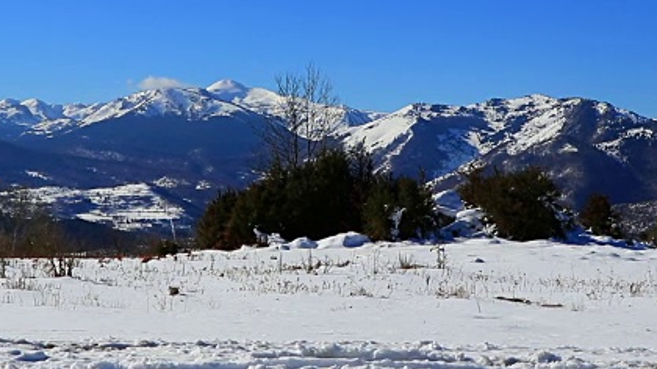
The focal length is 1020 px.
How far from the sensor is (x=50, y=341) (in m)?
9.42

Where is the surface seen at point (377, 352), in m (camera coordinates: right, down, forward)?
(0.41, 1.42, 8.73)

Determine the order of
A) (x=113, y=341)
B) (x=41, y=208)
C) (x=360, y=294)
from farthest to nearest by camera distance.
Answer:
(x=41, y=208)
(x=360, y=294)
(x=113, y=341)

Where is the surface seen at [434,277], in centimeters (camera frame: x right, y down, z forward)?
(190, 168, 1866)

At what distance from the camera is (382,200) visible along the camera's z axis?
28.3 m

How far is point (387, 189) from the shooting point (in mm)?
28832

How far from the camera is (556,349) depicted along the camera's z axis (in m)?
9.65

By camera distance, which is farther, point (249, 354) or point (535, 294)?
point (535, 294)

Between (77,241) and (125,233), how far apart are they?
8.52 metres

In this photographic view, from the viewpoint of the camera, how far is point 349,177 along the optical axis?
31790 millimetres

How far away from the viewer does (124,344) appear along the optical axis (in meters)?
9.27

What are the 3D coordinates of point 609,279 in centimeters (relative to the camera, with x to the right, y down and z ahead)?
(503, 169, 1870)

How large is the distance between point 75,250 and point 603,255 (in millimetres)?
14069

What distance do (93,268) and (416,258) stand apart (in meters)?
6.92

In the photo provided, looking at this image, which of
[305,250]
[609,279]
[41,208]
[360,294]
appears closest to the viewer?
[360,294]

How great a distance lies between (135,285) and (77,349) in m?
7.67

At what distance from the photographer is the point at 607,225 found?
108ft

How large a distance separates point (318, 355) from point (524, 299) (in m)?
6.99

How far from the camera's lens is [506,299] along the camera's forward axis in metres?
14.9

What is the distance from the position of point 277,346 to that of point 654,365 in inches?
127

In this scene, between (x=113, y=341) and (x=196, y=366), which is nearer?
(x=196, y=366)

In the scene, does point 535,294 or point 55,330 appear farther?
point 535,294

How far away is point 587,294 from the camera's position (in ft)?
51.2
